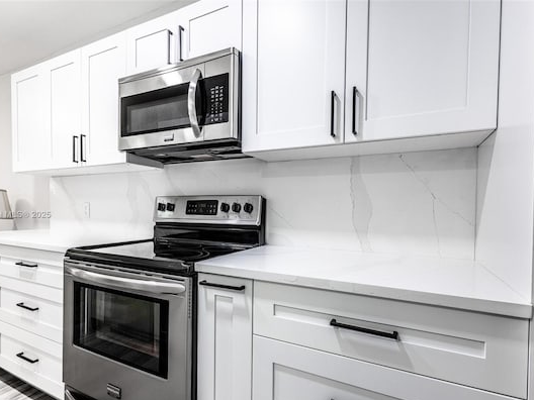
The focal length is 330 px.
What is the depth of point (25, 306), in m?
1.99
